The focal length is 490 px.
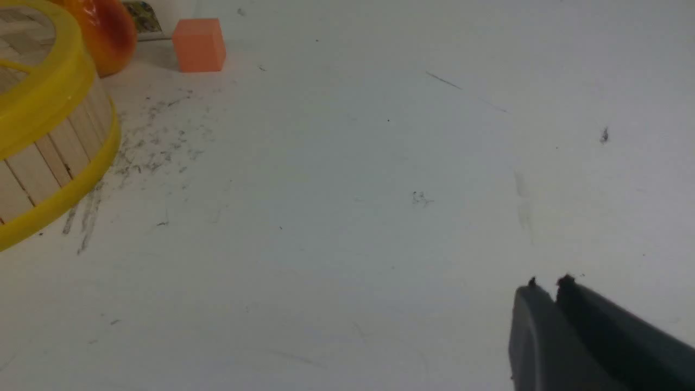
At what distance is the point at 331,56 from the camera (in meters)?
0.466

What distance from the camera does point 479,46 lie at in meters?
0.465

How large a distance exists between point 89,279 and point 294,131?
17.5 centimetres

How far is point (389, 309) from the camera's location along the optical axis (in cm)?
25.7

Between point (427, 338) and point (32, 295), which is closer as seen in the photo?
point (427, 338)

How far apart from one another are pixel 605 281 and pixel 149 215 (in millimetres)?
273

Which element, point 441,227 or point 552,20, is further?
point 552,20

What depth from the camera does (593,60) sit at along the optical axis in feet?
1.425

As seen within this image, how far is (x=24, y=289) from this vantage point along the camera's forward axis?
279 mm

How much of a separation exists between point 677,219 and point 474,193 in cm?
11.8

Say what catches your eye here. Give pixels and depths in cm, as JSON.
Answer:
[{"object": "steamer basket", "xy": [49, 158], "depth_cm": 30.2}]

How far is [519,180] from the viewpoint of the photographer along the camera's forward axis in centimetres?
32.6

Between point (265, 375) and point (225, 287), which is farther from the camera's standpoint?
point (225, 287)

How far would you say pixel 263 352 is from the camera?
0.798 ft

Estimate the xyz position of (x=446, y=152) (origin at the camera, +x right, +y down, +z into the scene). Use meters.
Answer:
(0.070, -0.034, 0.351)

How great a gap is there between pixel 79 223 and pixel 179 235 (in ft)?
0.226

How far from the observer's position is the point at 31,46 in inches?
12.34

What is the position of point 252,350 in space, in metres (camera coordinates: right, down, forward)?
(-0.047, 0.074, 0.244)
